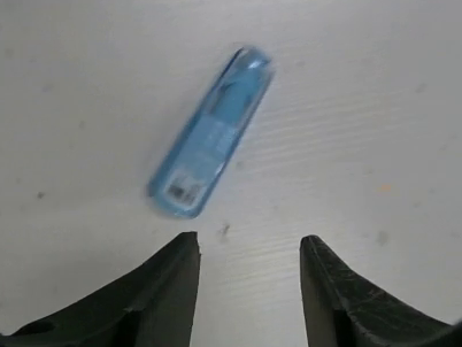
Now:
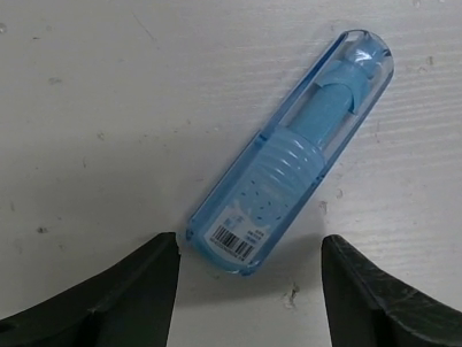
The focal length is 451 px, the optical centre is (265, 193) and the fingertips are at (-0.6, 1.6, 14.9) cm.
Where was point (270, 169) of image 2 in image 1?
[201, 142]
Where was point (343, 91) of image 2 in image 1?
[242, 88]
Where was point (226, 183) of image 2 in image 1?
[174, 152]
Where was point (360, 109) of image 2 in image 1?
[255, 99]
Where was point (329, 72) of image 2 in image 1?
[231, 76]
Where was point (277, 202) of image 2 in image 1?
[209, 163]
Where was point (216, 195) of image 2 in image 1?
[168, 162]
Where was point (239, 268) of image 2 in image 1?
[187, 212]
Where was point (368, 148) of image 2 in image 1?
[265, 123]
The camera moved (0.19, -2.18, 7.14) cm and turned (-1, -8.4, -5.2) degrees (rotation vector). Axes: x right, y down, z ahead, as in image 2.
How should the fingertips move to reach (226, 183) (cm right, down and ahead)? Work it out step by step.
In image 1: (174, 152)
Lens distortion: small
Without the rotation = (174, 152) rotated by (1, 8.4, 5.2) degrees = (245, 140)
Shift in y = 140 − 183 = -43 px
Pixels from centre = 140 − 193 = -53 px
Depth = (focal length × move down − pixels from centre × move ahead) / shift = (451 × (-2.18) − (-53) × 7.14) / (-43) = (-983.18 − (-378.42)) / (-43) = -604.76 / (-43) = 14.1 cm
Right of the camera = (x − centre x) × depth / focal length = (226 − 265) × 14.1 / 451 = -1.2 cm
Down from the camera = (y − centre y) × depth / focal length = (183 − 193) × 14.1 / 451 = -0.3 cm
From the fingertips = (right, down, depth) − fingertips = (-1.2, -0.3, 14.1) − (-0.6, 1.6, 14.9) = (-0.6, -1.9, -0.8) cm
Would closing now pinch that exact spot? no
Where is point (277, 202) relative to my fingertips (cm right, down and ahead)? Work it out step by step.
In image 1: (209, 163)
Lens distortion: small
Without the rotation = (209, 163) rotated by (1, 8.4, 5.2) degrees = (279, 153)
Shift in y = 153 − 202 = -49 px
Pixels from centre = 153 − 193 = -40 px
Depth = (focal length × move down − pixels from centre × move ahead) / shift = (451 × (-2.18) − (-40) × 7.14) / (-49) = (-983.18 − (-285.6)) / (-49) = -697.58 / (-49) = 14.2 cm
Right of the camera = (x − centre x) × depth / focal length = (277 − 265) × 14.2 / 451 = 0.4 cm
Down from the camera = (y − centre y) × depth / focal length = (202 − 193) × 14.2 / 451 = 0.3 cm
From the fingertips = (right, down, depth) − fingertips = (0.4, 0.3, 14.2) − (-0.6, 1.6, 14.9) = (1.0, -1.3, -0.7) cm
Would closing now pinch that exact spot? maybe
